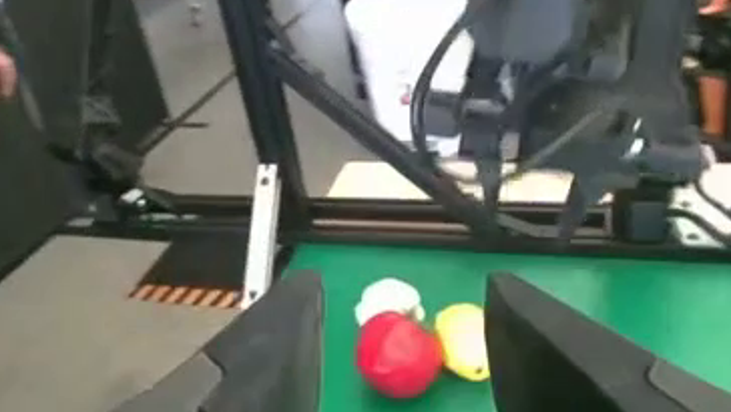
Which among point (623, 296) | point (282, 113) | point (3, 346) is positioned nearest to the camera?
point (623, 296)

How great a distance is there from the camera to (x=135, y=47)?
311.3cm

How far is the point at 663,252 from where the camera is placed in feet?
2.050

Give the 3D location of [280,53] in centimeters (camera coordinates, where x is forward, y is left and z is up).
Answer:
(61.4, 8.1, 14.5)

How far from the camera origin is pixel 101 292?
220.6 centimetres

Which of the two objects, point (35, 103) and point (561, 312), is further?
point (35, 103)

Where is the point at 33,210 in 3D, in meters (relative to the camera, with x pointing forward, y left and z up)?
(2.469, 1.282, -0.015)

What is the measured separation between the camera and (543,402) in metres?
0.084

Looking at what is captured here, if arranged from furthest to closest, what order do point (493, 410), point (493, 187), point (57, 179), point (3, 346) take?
point (57, 179)
point (3, 346)
point (493, 410)
point (493, 187)

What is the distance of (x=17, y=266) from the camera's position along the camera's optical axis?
2.411 m

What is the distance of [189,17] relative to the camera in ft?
15.313

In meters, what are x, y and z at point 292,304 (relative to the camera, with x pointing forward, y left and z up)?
(0.090, 0.010, -0.014)

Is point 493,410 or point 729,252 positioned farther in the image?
point 729,252

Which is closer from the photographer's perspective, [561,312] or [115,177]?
[561,312]

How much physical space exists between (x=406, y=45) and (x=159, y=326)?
1.285 m

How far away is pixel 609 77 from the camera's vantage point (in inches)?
15.82

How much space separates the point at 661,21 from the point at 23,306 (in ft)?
7.498

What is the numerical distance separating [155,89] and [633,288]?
10.000ft

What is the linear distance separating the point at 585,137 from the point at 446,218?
34.4 centimetres

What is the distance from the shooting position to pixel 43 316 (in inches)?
83.75

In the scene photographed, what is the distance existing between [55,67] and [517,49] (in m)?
2.590

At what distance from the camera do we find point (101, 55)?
0.706m

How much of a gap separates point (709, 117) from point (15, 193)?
240.8cm
